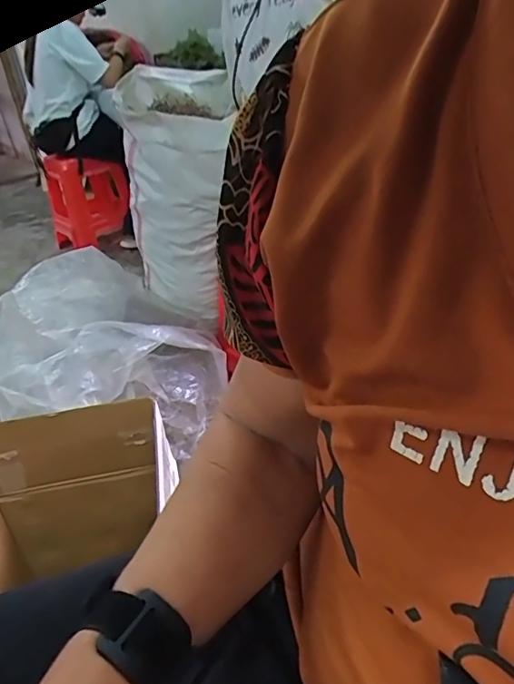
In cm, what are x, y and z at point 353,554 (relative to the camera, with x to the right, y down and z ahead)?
(3.8, 8.4, 20.2)

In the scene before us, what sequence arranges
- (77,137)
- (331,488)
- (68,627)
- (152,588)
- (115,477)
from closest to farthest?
(331,488)
(152,588)
(68,627)
(115,477)
(77,137)

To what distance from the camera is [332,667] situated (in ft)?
0.873

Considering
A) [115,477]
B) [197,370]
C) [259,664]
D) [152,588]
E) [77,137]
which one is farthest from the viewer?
[77,137]

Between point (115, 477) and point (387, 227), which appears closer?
point (387, 227)

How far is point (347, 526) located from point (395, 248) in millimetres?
109

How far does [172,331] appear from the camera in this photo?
1.188 meters

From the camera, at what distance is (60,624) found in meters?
0.391

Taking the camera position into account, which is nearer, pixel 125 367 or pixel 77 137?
pixel 125 367

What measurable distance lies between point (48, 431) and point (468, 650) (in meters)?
0.658

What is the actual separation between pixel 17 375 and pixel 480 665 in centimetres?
113.2

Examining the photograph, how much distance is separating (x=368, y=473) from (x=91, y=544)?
0.803 m

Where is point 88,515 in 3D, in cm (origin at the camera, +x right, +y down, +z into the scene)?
(-27.2, 28.0, 83.1)

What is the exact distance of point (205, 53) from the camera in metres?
2.298

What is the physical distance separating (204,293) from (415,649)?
1.274 metres

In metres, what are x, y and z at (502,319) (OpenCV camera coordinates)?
(0.073, -0.007, 0.152)

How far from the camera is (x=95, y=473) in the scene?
0.788m

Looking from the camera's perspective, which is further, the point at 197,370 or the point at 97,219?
the point at 97,219

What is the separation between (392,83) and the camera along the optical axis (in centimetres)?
17.3

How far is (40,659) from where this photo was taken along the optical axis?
0.385 meters

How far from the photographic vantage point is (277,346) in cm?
24.0

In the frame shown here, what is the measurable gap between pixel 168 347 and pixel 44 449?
521 millimetres

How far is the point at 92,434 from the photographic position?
74.2cm
